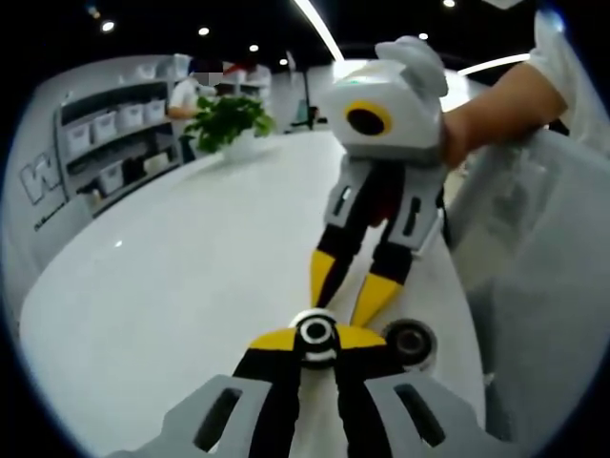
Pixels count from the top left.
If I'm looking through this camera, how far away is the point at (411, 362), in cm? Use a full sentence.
The point at (411, 362) appears at a camera distance of 9.5 cm.

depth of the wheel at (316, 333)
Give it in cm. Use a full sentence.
Along the camera's viewing axis, the wheel at (316, 333) is 11.9 cm out.

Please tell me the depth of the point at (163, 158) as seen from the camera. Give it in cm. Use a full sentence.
Along the camera's viewing axis, the point at (163, 158) is 187.1 cm out.

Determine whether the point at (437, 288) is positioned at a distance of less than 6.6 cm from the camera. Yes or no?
no

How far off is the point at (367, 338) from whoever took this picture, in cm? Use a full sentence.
Seen from the camera, the point at (367, 338) lies at a depth of 8.9 cm.

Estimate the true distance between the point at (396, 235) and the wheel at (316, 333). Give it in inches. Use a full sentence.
The direct distance between the point at (396, 235) and the wheel at (316, 333) works out to 3.2 in.

